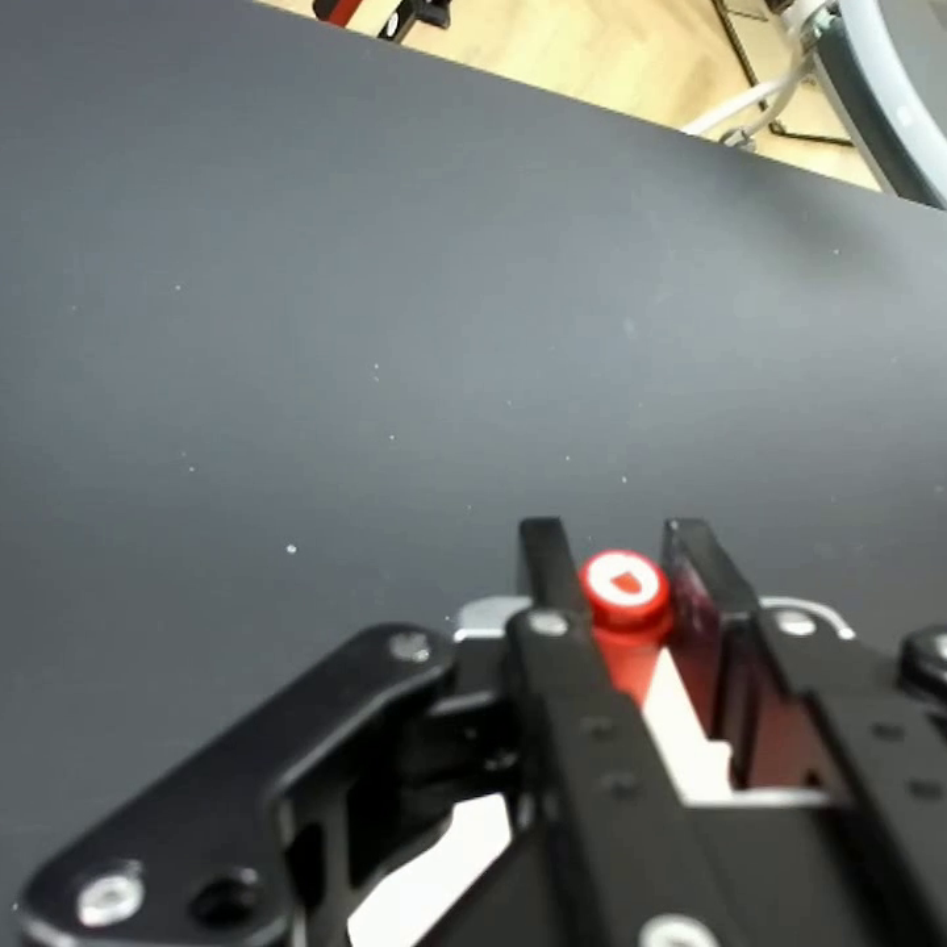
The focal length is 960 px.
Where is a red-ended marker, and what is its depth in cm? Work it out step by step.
Pixel: (626, 587)
Opposite edges: (616, 550), (649, 686)
Size in pixels = sqrt((649 - 616)^2 + (686 - 550)^2) = 140 px
True size ≈ 2.4 cm
Depth = focal length * true size / size in pixels = 960 * 2.4 / 140 = 16.5 cm
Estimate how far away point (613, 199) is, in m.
0.429
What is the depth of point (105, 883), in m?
0.083
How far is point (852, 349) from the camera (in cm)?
49.6
